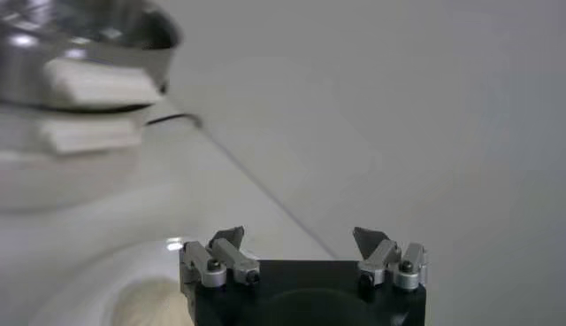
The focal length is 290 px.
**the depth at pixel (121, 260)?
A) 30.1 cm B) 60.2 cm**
A

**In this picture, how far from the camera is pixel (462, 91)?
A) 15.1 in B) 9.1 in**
A

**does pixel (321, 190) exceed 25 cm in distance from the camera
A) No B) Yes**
B

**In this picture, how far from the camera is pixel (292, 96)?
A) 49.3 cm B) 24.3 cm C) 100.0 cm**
A

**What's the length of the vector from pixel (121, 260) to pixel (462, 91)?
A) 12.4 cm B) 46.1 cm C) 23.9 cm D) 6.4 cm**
B

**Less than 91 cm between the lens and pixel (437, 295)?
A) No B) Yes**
B

